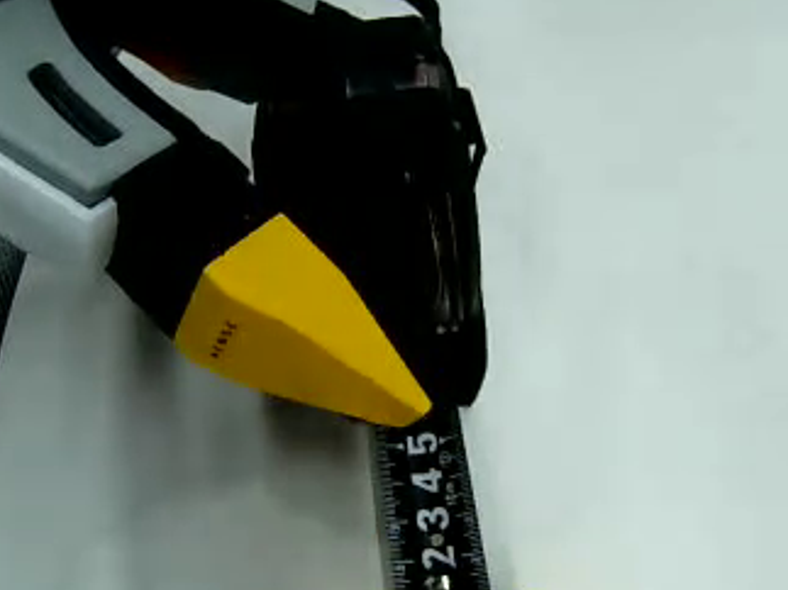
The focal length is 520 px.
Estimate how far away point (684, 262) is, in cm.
16.6
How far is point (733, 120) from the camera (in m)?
0.196
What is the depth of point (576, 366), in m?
0.153
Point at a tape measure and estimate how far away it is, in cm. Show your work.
Position in the image: (430, 530)
Endpoints: (381, 539), (477, 522)
Size in the image = √((477 − 381)² + (539 − 522)²) = 97 px
Real size ≈ 2.3 cm
Distance from the camera = focal length × real size ÷ size in the image = 520 × 2.3 ÷ 97 = 12.3 cm
